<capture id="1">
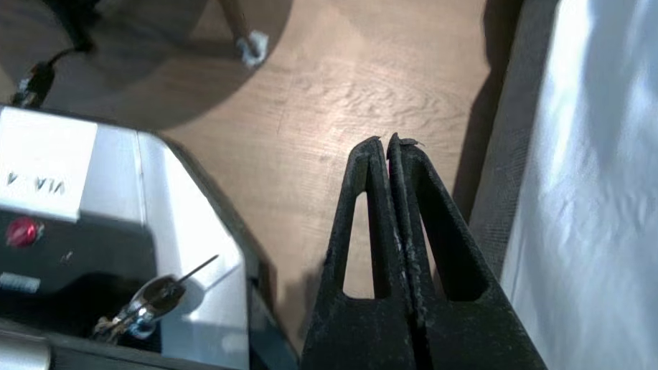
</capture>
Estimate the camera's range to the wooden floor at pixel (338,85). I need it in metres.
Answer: 0.676m.
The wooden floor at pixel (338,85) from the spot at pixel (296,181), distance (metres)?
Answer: 0.153m.
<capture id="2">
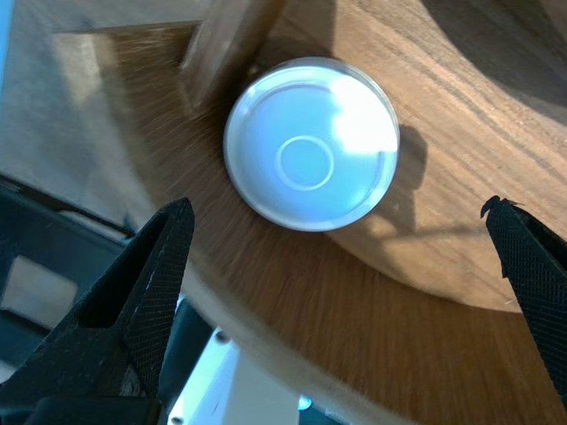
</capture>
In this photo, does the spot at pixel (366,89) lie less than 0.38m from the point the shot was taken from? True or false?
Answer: True.
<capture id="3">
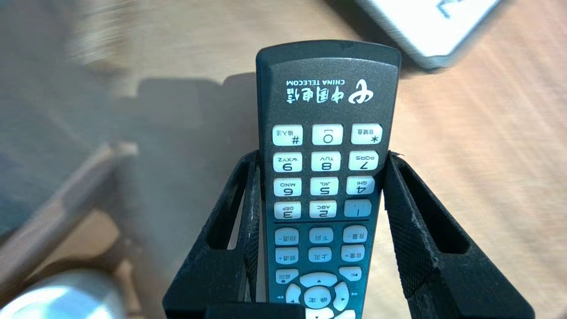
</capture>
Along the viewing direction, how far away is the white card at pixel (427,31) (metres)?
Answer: 0.136m.
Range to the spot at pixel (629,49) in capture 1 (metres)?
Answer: 0.283m.
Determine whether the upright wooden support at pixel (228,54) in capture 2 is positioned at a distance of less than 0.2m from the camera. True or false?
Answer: True.
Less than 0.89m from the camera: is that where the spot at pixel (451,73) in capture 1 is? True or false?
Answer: True.
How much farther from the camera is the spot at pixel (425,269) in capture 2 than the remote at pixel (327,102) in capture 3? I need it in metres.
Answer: 0.152m.
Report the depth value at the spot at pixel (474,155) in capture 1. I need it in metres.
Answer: 0.668m.
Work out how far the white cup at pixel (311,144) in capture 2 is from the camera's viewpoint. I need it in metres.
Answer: 0.163m.
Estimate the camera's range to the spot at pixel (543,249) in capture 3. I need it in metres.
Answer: 0.207m.
